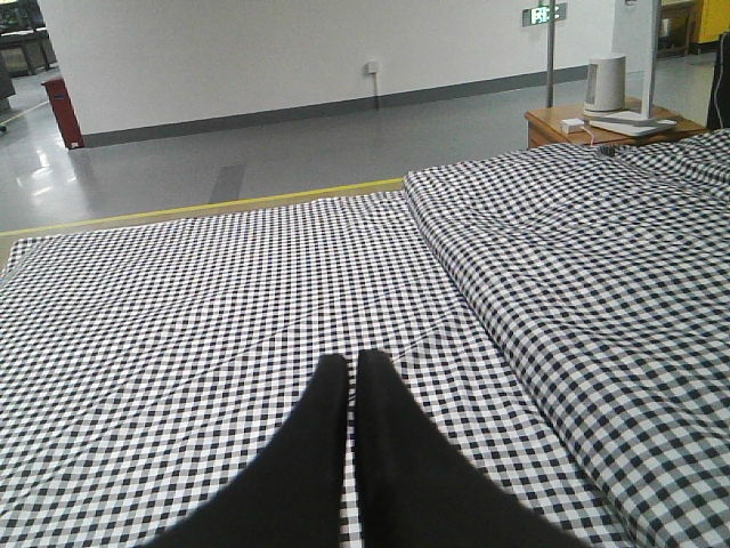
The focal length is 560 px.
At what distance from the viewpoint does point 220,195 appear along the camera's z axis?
3291 mm

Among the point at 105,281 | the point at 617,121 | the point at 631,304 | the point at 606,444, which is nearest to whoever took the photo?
the point at 606,444

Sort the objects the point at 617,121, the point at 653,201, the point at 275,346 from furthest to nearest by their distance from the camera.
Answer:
1. the point at 617,121
2. the point at 653,201
3. the point at 275,346

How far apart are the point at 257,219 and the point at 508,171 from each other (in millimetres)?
638

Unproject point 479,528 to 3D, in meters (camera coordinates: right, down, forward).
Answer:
(0.014, 0.029, 0.060)

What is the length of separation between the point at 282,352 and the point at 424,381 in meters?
0.24

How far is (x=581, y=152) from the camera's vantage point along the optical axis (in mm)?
1341

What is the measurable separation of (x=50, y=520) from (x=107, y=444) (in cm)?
11.8

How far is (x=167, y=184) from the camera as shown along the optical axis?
3.64 metres

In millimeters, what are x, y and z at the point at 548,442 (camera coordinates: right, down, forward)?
(234, 229, 677)

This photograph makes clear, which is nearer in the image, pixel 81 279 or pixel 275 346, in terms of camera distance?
pixel 275 346

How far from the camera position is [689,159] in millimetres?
1315

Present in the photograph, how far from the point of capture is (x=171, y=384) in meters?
0.87

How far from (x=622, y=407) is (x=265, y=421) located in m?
0.44

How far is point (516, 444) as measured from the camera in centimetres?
68.0

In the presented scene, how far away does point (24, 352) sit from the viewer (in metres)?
1.02

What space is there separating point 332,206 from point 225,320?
545mm

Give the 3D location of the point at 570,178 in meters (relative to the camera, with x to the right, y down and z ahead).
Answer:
(0.467, -0.152, 1.207)

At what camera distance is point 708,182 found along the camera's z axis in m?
1.19

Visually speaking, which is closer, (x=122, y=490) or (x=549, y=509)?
(x=549, y=509)

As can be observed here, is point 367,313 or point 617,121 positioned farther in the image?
point 617,121

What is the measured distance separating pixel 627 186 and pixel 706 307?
17.27 inches

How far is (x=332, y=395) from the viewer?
9.6 centimetres
